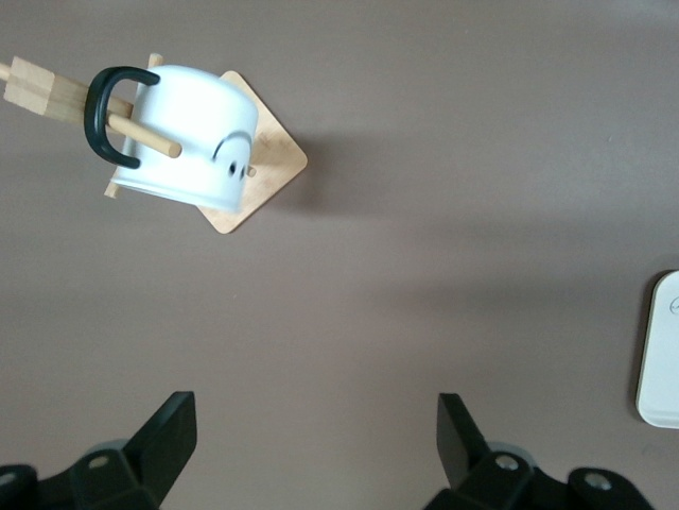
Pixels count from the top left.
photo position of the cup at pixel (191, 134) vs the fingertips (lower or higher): Higher.
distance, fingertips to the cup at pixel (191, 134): 207 millimeters.
